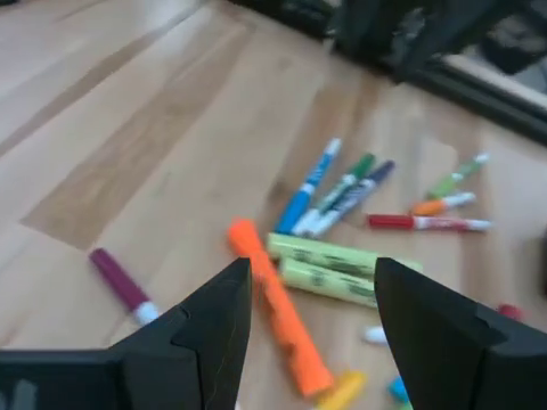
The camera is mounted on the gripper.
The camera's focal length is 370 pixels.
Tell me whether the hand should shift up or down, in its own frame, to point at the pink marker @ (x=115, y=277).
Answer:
In the end effector's frame, pointing straight at the pink marker @ (x=115, y=277) requires the gripper to move down.
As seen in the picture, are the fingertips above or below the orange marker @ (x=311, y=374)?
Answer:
The fingertips appear above the orange marker @ (x=311, y=374) in the picture.
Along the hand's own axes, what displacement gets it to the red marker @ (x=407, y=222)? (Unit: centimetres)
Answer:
In the gripper frame, the offset from the fingertips to the red marker @ (x=407, y=222) is 10.0 centimetres right, 6.9 centimetres down and 19.6 centimetres forward.
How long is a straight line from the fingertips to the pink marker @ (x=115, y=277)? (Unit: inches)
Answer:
The pink marker @ (x=115, y=277) sits 5.9 inches from the gripper's fingertips.
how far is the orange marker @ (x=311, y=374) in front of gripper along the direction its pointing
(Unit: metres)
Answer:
Counting only the direction the gripper points, the orange marker @ (x=311, y=374) is ahead of the jaw tips by 0.065 metres.
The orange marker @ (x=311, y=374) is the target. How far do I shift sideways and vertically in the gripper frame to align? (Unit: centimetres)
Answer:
The alignment correction needed for the orange marker @ (x=311, y=374) in the gripper's own frame is 0.8 centimetres right and 10.6 centimetres down.
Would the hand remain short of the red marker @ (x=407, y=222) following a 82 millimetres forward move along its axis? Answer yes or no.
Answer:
Yes.
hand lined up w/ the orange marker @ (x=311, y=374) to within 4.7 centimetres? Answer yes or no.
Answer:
No.
